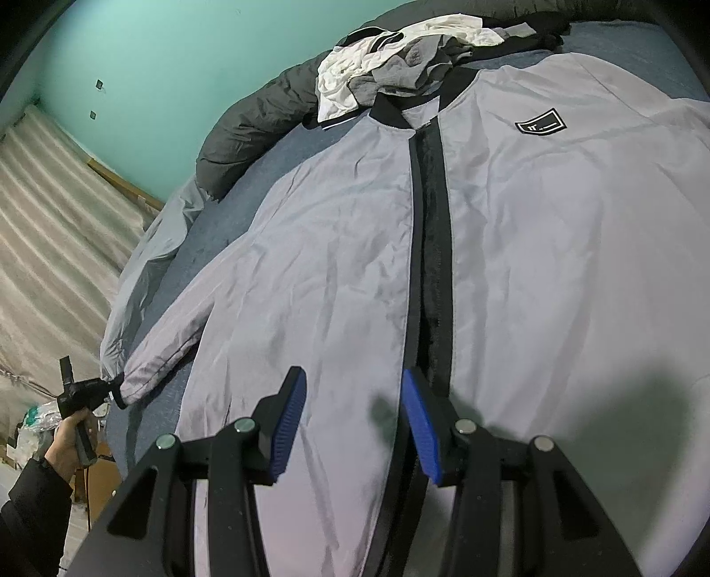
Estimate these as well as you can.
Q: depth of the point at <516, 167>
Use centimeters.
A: From the lens, the point at <516, 167> is about 15 cm away.
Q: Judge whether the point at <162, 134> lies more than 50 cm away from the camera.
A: yep
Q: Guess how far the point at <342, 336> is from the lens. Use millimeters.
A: The depth of the point at <342, 336> is 181 mm.
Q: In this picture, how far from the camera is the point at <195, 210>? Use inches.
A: From the lens, the point at <195, 210> is about 41 in away.
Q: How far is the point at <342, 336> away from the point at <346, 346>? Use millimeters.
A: The segment joining the point at <342, 336> and the point at <346, 346> has a length of 8 mm.
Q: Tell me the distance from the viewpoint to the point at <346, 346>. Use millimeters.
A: The camera sees the point at <346, 346> at a depth of 175 mm.
